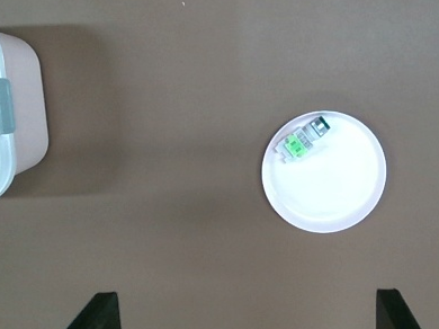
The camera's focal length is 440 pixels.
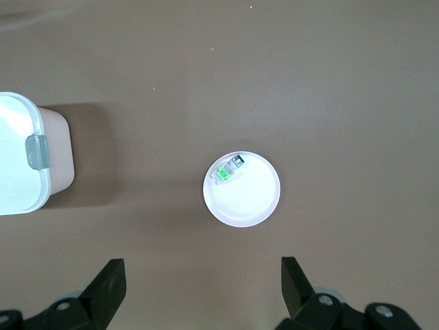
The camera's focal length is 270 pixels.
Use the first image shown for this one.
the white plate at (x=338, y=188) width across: 18.6 cm.
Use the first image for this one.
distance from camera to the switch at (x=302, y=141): 63.0 cm.
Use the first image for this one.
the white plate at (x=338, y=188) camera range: 66.3 cm.
